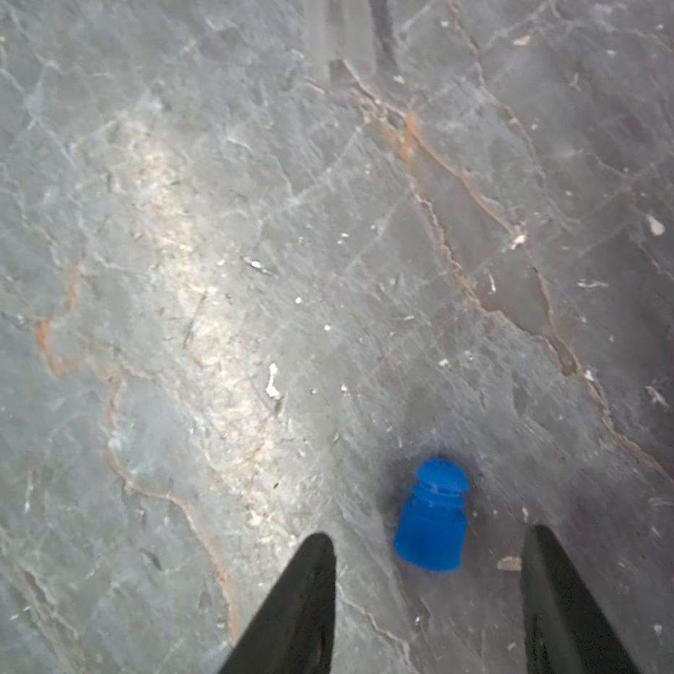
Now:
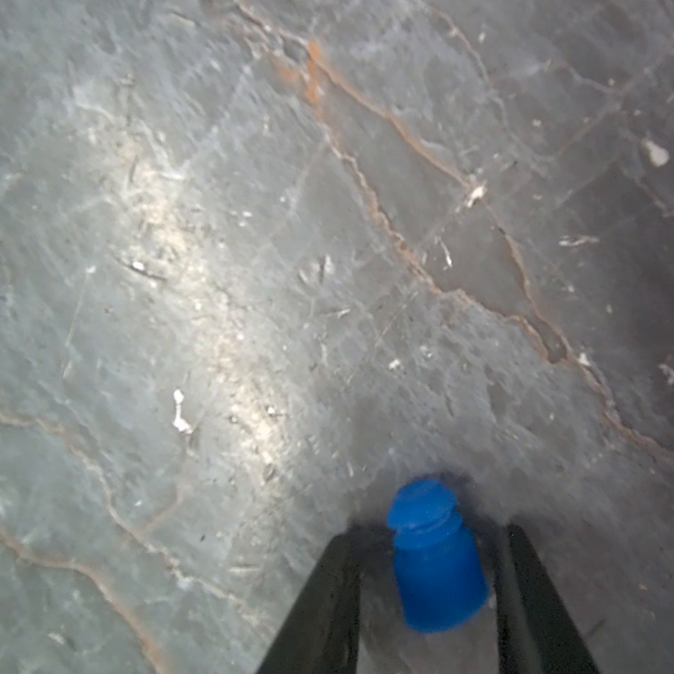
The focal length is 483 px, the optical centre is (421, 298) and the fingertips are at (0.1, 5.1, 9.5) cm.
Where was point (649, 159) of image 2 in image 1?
[649, 229]
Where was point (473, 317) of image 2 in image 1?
[508, 333]
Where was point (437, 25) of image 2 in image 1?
[502, 114]
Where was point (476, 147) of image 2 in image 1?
[522, 206]
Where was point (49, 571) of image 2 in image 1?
[148, 499]
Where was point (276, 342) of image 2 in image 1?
[354, 335]
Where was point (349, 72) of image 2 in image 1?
[434, 140]
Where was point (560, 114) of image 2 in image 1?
[586, 189]
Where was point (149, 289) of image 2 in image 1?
[262, 283]
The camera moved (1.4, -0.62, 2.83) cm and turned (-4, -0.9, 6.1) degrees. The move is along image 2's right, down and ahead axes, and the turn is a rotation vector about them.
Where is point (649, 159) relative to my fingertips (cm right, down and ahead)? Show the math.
Same point in image 1: (649, 229)
Lens distortion: small, but non-square pixels can throw off triangulation
Depth ≈ 9.2 cm
Right of the camera = (x − centre x) × depth / focal length = (649 − 421) × 9.2 / 483 = 4.3 cm
Down from the camera = (y − centre y) × depth / focal length = (159 − 298) × 9.2 / 483 = -2.6 cm
Offset = (right, down, depth) − fingertips = (4.3, -2.6, 9.2) − (0.1, 5.1, 9.5) = (4.2, -7.7, -0.3) cm
Between the fingers? no
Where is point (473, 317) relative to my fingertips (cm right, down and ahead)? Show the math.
Same point in image 1: (508, 333)
Lens distortion: small
Without the rotation = (508, 333) rotated by (4, 0.9, -6.1) degrees = (517, 289)
Disparity in x = 517 − 473 = 44 px
Pixels from centre = 517 − 421 = 96 px
Depth = (focal length × move right − pixels from centre × move ahead) / disparity = (483 × 1.4 − 96 × 2.83) / 44 = (676.2 − 271.68) / 44 = 404.52 / 44 = 9.2 cm
Right of the camera = (x − centre x) × depth / focal length = (473 − 421) × 9.2 / 483 = 1.0 cm
Down from the camera = (y − centre y) × depth / focal length = (317 − 298) × 9.2 / 483 = 0.4 cm
Offset = (right, down, depth) − fingertips = (1.0, 0.4, 9.2) − (0.1, 5.1, 9.5) = (0.9, -4.7, -0.3) cm
Between the fingers? no
